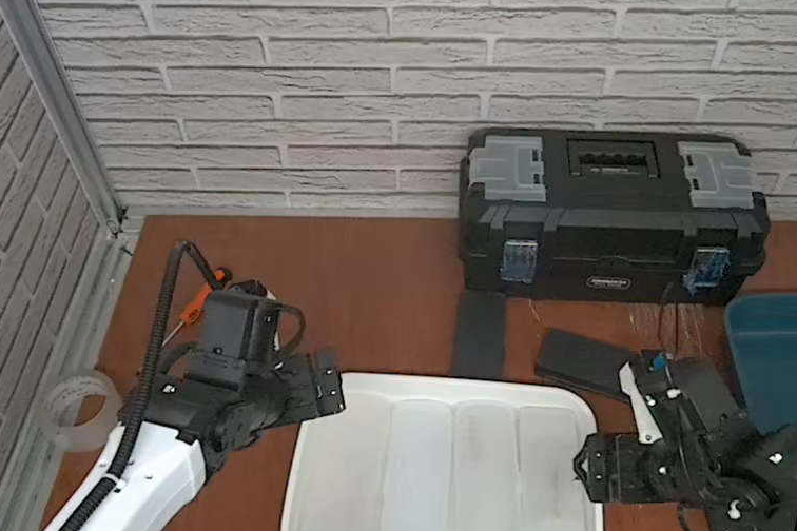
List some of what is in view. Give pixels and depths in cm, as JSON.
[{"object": "black plastic toolbox", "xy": [547, 213], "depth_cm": 99.8}]
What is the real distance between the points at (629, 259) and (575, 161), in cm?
15.5
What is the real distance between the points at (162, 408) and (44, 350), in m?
0.634
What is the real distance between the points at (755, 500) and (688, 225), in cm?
50.0
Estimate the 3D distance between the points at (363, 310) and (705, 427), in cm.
60.2
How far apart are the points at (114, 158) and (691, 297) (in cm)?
88.6
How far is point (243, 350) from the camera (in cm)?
63.4
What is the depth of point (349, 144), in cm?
116.7
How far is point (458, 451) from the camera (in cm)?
92.4
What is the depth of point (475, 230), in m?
1.005
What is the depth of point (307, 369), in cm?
74.4
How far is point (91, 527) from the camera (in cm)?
48.0
